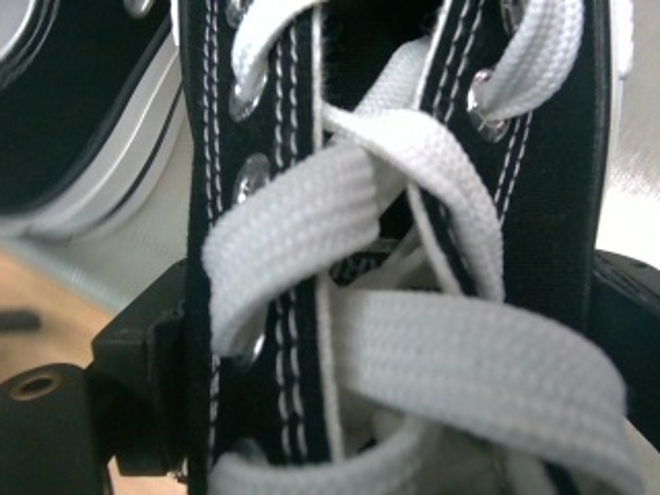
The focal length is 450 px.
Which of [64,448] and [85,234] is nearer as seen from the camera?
[64,448]

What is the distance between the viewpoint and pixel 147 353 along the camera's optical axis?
0.06 metres

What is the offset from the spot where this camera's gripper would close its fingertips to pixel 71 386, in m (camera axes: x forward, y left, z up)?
(-0.049, 0.052, -0.010)

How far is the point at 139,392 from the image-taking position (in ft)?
0.22

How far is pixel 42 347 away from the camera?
0.41 metres

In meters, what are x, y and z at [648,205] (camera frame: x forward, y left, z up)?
(0.288, -0.218, 0.029)

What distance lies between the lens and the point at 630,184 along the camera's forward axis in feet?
0.96

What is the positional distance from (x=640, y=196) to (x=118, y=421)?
0.34m

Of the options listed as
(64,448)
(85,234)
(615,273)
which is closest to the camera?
(64,448)

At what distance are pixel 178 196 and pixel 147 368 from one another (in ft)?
1.13

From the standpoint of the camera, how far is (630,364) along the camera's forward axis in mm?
73

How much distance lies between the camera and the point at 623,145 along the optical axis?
0.30 m

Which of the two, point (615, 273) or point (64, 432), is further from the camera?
point (615, 273)

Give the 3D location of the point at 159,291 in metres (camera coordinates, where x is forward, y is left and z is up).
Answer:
(0.078, 0.029, -0.008)

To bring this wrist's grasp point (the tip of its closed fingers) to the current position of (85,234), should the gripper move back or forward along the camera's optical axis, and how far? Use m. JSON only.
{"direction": "forward", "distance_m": 0.302}

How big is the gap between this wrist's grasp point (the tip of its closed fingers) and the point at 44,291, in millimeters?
412

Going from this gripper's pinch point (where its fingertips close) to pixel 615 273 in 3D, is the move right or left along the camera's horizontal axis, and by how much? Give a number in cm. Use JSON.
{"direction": "right", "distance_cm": 3.5}

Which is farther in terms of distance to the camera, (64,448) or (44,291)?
(44,291)

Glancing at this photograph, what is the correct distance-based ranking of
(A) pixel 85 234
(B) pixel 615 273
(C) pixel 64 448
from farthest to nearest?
(A) pixel 85 234 > (B) pixel 615 273 > (C) pixel 64 448

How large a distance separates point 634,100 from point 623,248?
10.5 centimetres

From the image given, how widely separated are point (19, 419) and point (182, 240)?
339 millimetres

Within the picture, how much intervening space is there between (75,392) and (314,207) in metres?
0.04

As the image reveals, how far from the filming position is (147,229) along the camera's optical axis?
0.40 meters

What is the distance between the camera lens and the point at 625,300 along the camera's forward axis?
7.2 centimetres

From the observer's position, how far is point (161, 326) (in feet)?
0.22

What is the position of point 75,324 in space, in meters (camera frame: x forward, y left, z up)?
(0.406, 0.221, -0.067)
